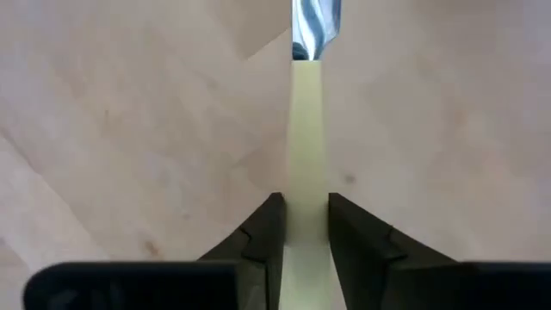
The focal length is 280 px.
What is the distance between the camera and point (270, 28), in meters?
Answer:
approx. 0.159 m
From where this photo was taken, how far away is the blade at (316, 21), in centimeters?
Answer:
approx. 10.2 cm
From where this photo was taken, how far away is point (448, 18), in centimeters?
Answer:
approx. 15.9 cm
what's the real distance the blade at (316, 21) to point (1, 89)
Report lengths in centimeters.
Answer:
approx. 18.4 cm
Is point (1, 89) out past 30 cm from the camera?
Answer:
no
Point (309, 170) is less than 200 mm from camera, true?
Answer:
yes
